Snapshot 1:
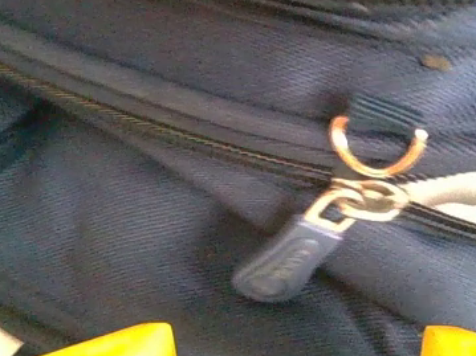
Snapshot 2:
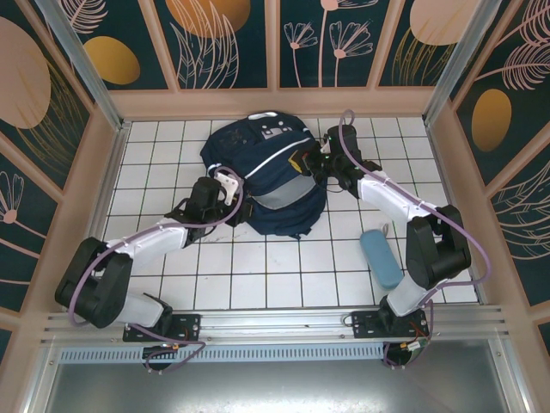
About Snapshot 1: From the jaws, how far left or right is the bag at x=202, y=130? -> It comes to 1.8 cm to the left.
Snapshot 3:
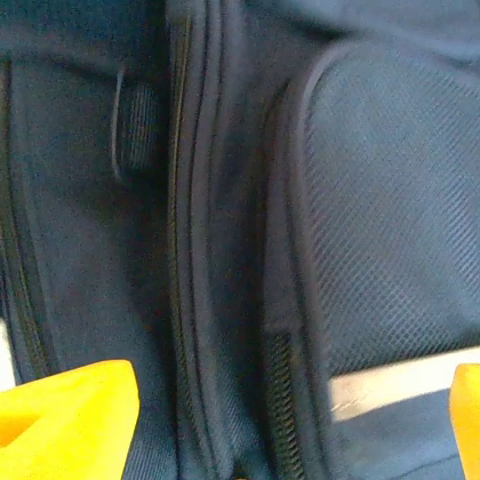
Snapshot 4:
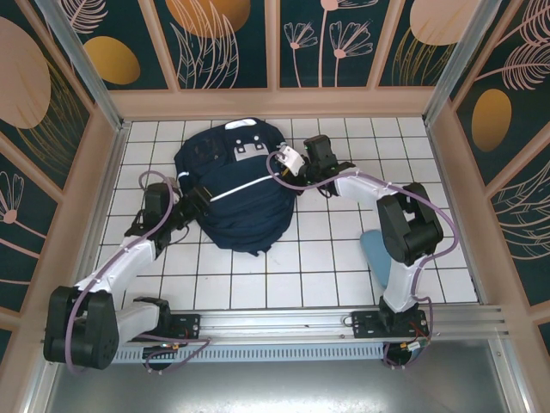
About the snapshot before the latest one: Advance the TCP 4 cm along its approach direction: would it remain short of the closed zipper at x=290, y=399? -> No.
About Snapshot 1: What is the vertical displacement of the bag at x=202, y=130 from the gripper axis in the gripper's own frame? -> Should be 3.4 cm up.
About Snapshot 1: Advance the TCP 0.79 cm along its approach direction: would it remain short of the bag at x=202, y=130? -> Yes.
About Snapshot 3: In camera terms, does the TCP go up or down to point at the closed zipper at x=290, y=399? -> Should be down.
